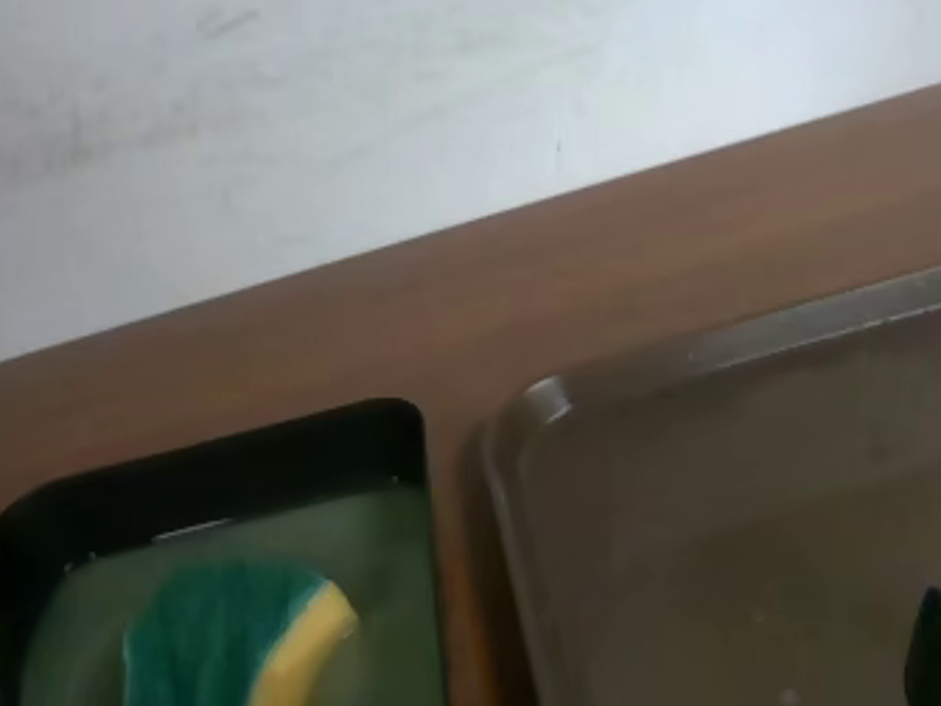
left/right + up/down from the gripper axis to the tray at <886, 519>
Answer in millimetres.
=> 145 mm to the right, then 128 mm down
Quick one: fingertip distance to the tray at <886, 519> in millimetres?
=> About 265 mm
